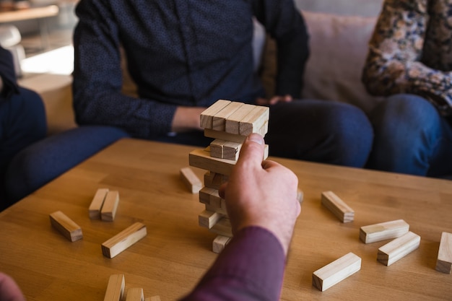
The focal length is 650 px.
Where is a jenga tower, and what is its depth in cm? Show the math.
Position in the image: (224, 157)
Opposite edges: (214, 251), (235, 102)
Span in pixels = sqrt((235 - 214)**2 + (251 - 102)**2) = 150 px
Actual span ~ 19.4 cm
Distance = focal length * actual span / span in pixels = 650 * 19.4 / 150 = 84.1 cm
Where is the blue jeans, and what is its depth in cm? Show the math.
Position in the image: (310, 132)
Opposite edges: (157, 138), (371, 132)
Span in pixels = sqrt((371 - 157)**2 + (138 - 132)**2) = 214 px
Actual span ~ 39.4 cm
Distance = focal length * actual span / span in pixels = 650 * 39.4 / 214 = 119.7 cm
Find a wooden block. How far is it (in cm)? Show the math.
Position in the image: (336, 271)
Opposite edges: (313, 284), (359, 258)
Span in pixels = sqrt((359 - 313)**2 + (284 - 258)**2) = 53 px
Actual span ~ 6.8 cm
Distance = focal length * actual span / span in pixels = 650 * 6.8 / 53 = 83.4 cm
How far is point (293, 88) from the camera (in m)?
1.552
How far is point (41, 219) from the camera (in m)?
0.974
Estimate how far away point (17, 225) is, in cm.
96.0
